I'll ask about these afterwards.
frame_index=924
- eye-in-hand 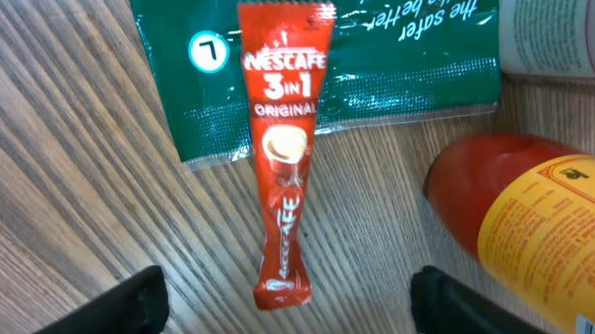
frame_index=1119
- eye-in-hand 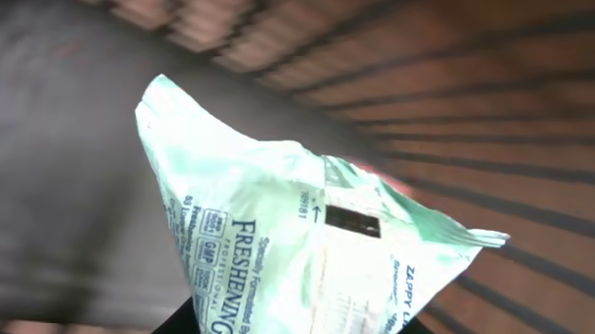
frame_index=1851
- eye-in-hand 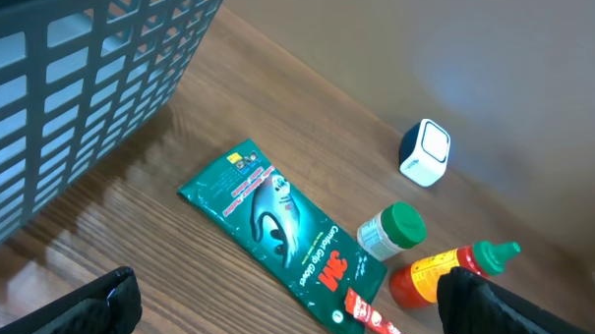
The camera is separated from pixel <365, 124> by 72.8 cm.
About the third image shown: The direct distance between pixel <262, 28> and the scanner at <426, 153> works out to 45.2 cm.
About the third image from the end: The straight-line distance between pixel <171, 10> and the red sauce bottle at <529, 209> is 14.5 cm.
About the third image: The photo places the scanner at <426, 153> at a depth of 67.0 cm.
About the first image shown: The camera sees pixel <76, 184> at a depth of 14.8 cm.
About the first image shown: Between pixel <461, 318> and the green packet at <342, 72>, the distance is 9.7 cm.
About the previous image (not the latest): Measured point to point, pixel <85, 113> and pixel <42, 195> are 6.7 cm apart.
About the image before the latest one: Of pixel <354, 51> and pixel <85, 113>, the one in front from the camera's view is pixel <354, 51>.
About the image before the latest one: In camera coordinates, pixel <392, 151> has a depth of 31.5 cm.
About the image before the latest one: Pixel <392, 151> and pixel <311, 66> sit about 14.5 cm from each other.
